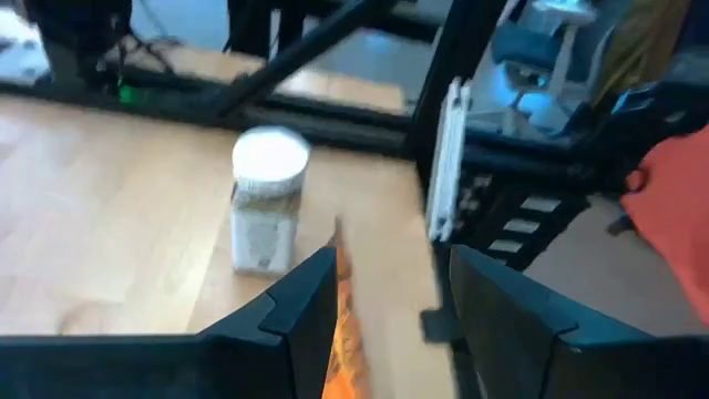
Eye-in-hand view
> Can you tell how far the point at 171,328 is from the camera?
23.6 cm.
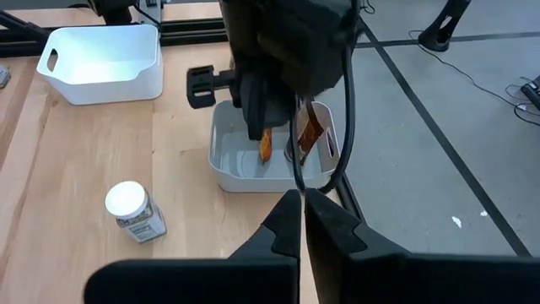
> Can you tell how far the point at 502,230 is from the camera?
133.7 cm.
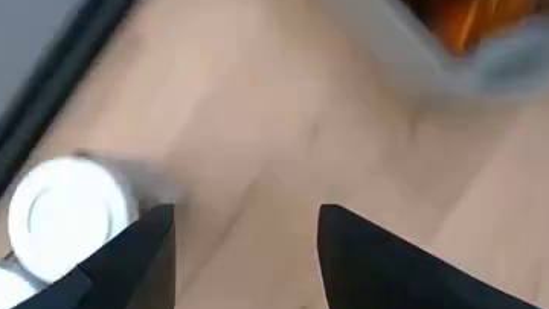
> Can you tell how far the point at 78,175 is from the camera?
16.5 cm.
